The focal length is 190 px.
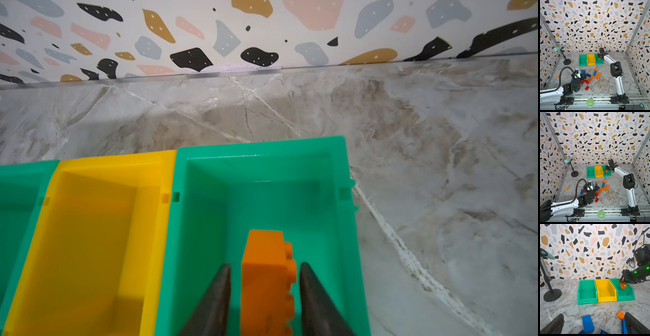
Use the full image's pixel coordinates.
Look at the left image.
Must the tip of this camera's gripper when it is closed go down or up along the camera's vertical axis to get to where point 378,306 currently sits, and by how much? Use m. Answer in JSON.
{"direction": "down", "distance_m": 0.057}

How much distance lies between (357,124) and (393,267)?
0.129 metres

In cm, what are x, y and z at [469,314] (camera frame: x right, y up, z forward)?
(15.6, -10.6, 14.3)

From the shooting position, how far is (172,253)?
125 mm

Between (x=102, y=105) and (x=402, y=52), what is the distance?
42.2cm

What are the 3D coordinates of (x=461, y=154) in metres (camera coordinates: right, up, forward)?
(0.179, 0.011, 0.172)

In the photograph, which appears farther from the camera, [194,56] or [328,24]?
[194,56]

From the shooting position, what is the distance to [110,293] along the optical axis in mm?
199

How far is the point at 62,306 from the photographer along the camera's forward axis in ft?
0.539

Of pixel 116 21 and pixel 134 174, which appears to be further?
pixel 116 21

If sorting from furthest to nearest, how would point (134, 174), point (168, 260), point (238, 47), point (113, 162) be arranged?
1. point (238, 47)
2. point (134, 174)
3. point (113, 162)
4. point (168, 260)

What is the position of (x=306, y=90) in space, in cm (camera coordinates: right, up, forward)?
(5.0, 8.5, 22.3)

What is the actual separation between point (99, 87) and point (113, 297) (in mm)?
291

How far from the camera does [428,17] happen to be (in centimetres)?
18.9

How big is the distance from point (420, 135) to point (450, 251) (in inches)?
3.88

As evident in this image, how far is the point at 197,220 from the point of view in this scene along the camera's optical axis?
14.6 cm

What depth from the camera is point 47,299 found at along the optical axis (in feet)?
0.511

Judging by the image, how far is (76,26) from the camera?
23.5 centimetres

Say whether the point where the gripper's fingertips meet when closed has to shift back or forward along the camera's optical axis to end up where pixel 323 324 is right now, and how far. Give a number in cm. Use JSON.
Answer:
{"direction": "back", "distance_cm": 3.5}

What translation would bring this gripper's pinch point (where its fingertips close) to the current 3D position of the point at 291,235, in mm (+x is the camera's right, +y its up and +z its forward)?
(25, -10, 84)

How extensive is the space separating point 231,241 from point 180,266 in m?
0.066

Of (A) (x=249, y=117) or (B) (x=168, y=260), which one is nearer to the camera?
(B) (x=168, y=260)

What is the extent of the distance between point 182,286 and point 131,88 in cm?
28.9

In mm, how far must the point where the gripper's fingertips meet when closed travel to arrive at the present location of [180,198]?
77

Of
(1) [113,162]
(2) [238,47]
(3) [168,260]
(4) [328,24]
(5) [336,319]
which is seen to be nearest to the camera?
(5) [336,319]

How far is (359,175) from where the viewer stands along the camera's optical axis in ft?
0.608

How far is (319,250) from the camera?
0.172 meters
